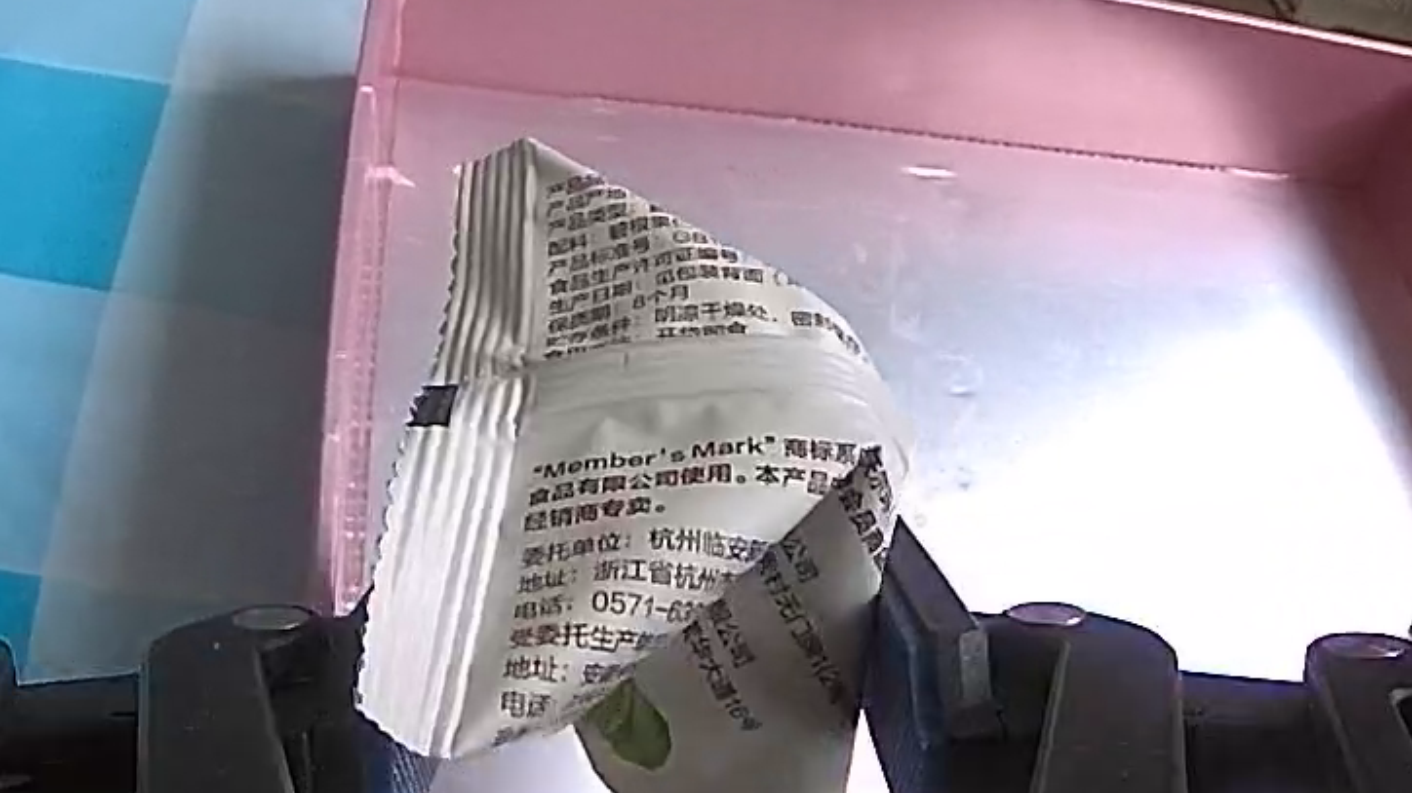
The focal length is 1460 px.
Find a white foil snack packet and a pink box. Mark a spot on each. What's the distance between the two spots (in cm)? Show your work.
White foil snack packet: at (650, 460), depth ~ 12.1 cm
Pink box: at (1225, 312), depth ~ 29.9 cm
Gap across the image ~ 12.2 cm
Depth gap = 29.9 - 12.1 = 17.8 cm
Straight-line distance = sqrt(gap across the image**2 + depth gap**2) = sqrt(12.2**2 + 17.8**2) = 21.6 cm
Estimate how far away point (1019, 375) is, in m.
0.274
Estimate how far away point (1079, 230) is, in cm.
30.5
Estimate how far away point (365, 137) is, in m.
0.220
